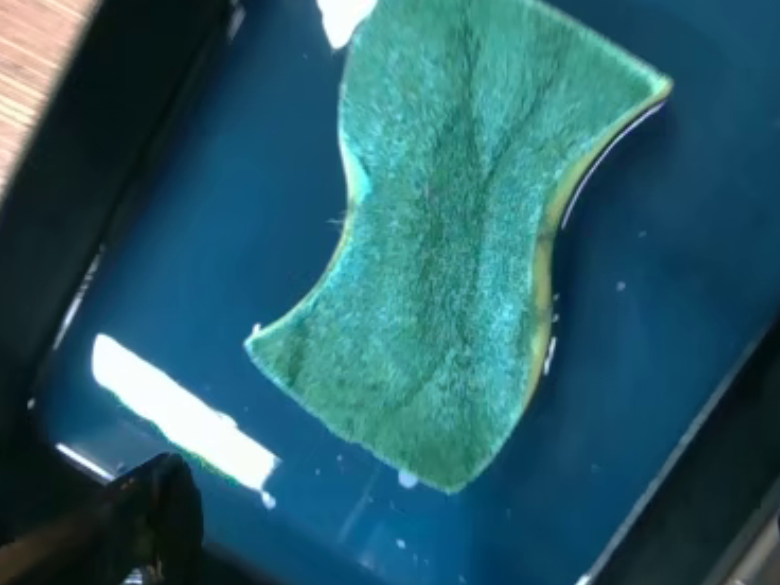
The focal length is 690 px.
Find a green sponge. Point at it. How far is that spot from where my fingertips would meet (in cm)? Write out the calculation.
Where the fingertips would meet: at (484, 491), depth ≈ 9.5 cm
Green sponge: at (492, 94), depth ≈ 15.7 cm
Ahead = object depth - fingertip depth = 15.7 - 9.5 = 6.2 cm
Right of the fingertips ≈ 0.1 cm
Down from the fingertips ≈ -6.9 cm
Straight-line distance = √(ahead² + right² + down²) = √(6.2² + 0.1² + (-6.9)²) = 9.3 cm
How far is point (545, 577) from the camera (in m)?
0.200
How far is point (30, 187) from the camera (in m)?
0.161
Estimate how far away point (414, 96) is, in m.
0.158
